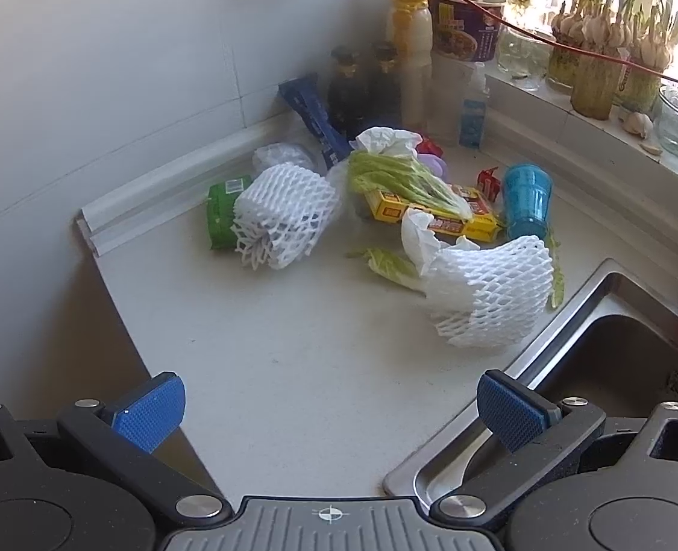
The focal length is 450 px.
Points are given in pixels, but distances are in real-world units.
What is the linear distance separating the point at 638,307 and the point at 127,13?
2.213 feet

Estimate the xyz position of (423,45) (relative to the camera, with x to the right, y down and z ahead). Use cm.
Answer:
(12.4, -33.2, 58.7)

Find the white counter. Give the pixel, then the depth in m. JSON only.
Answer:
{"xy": [307, 356], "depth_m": 0.418}

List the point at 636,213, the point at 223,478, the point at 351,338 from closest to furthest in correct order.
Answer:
the point at 223,478, the point at 351,338, the point at 636,213

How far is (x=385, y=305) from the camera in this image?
456 mm

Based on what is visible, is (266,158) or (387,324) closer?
(387,324)

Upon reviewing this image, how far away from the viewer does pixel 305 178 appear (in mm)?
483

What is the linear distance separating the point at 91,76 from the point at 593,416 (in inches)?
20.39

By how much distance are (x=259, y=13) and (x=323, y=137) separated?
0.185 meters

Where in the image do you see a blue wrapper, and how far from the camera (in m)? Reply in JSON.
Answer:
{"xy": [316, 115], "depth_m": 0.558}

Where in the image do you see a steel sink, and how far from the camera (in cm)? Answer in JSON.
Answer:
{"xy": [633, 381], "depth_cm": 48.3}

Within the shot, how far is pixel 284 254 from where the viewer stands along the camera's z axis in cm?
45.4

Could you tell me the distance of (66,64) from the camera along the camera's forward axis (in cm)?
37.5

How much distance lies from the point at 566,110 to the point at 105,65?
0.581m

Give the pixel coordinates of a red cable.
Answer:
(511, 26)

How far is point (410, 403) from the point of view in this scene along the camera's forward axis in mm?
380

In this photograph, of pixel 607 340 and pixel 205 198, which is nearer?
pixel 607 340

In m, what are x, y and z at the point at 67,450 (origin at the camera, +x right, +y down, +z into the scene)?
(-0.055, 0.036, 0.075)

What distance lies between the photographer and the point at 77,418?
7.8cm

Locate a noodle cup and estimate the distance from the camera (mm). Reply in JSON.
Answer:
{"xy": [466, 28], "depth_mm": 594}

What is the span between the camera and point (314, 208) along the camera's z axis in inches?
18.48

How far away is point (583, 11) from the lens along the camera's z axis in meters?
0.477

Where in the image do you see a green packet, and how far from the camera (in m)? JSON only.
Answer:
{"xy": [223, 211], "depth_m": 0.519}
